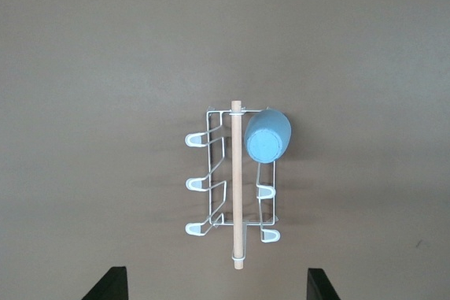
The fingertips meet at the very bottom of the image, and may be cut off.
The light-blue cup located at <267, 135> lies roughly 0.30 meters from the fingertips.
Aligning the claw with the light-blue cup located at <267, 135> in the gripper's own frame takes 0.06 meters right and 0.09 meters up.
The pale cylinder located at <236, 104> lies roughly 0.30 meters from the fingertips.
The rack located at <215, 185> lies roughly 0.44 meters from the fingertips.
